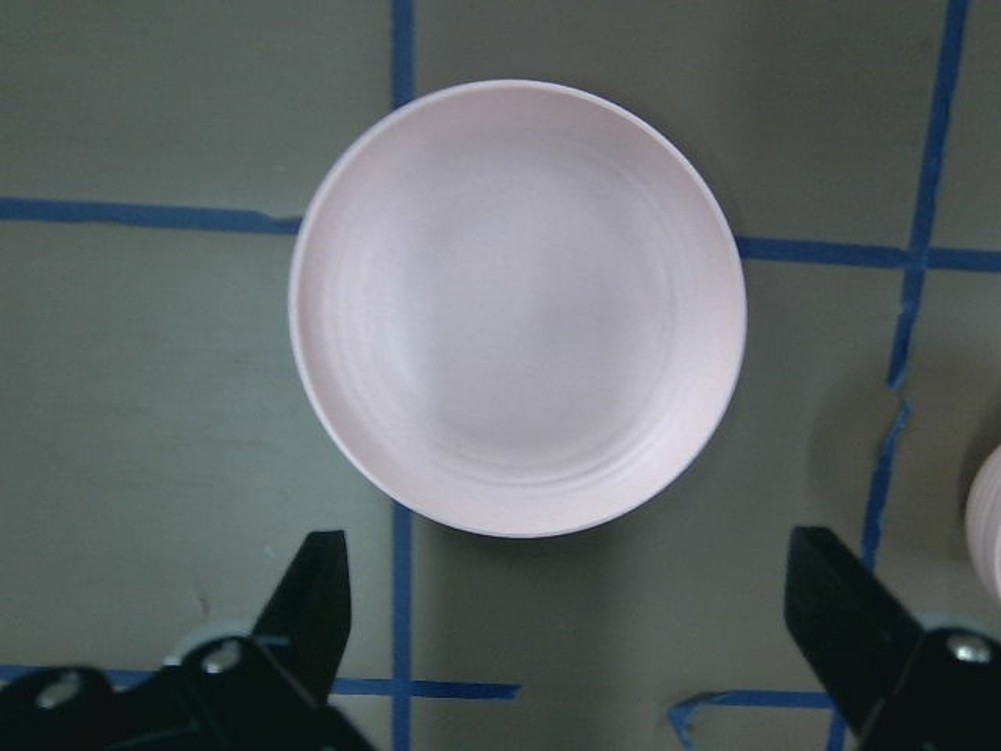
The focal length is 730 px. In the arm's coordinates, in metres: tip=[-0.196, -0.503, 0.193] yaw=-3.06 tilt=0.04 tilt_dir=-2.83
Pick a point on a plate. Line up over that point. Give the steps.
Plate: at (520, 309)
Going straight down, the gripper lands at: (530, 376)
Offset right in the image ≈ -0.004 m
Offset up in the image ≈ 0.032 m
Image right, in the arm's axes = (cos(yaw), sin(yaw)) = (cos(-3.06), sin(-3.06)) = (-0.997, -0.082)
Image up, in the arm's axes = (-sin(yaw), cos(yaw)) = (0.082, -0.997)
Move = offset right · image right + offset up · image up = -0.004 · (-0.997, -0.082) + 0.032 · (0.082, -0.997) = (0.007, -0.032) m
New position = tip + move = (-0.196, -0.503) + (0.007, -0.032) = (-0.189, -0.535) m
Distance to move = √(0.007² + (-0.032)²) = 0.033 m
Lined up to begin with (within 0.02 m)? 0.033 ≥ 0.02, so no
